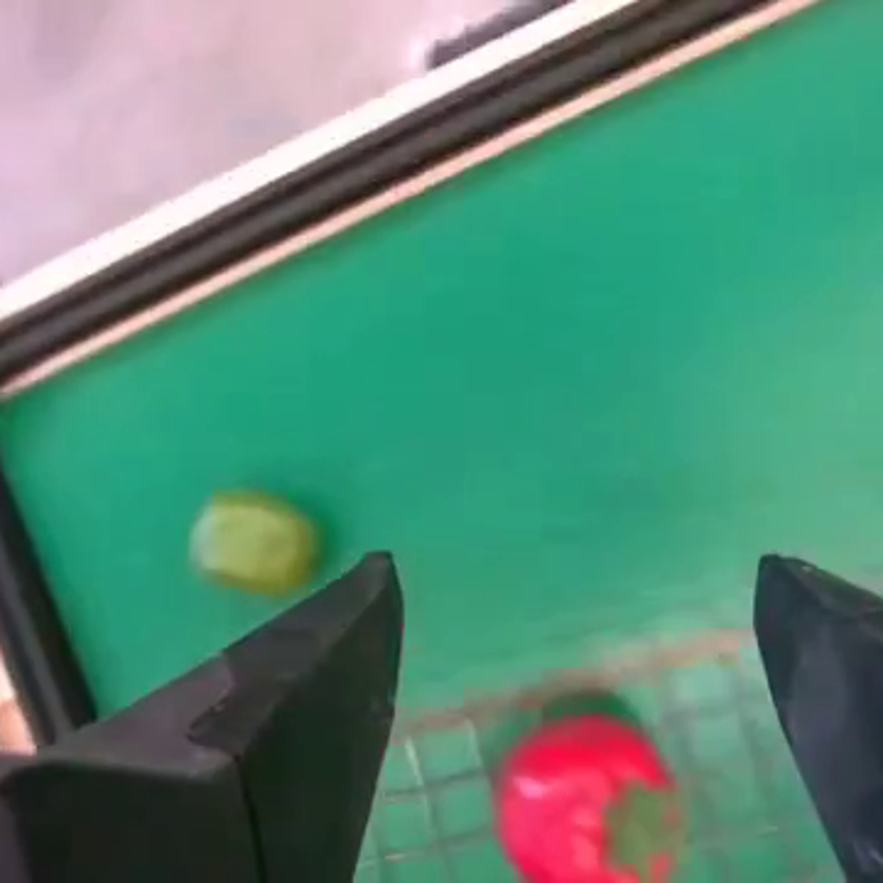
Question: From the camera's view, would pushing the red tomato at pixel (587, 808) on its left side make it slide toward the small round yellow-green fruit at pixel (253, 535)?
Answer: no

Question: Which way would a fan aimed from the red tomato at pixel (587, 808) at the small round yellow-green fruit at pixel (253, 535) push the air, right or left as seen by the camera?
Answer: left

